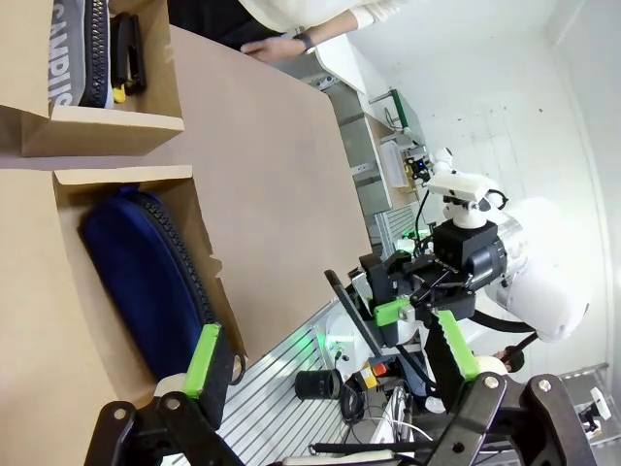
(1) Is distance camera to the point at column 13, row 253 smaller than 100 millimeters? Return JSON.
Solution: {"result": false}
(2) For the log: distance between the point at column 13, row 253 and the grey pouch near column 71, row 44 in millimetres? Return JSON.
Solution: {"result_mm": 223}
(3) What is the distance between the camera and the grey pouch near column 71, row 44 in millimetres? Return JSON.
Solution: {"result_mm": 260}
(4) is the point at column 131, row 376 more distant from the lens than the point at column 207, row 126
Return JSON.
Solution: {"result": false}
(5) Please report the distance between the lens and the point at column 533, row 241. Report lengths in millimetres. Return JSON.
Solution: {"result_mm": 406}
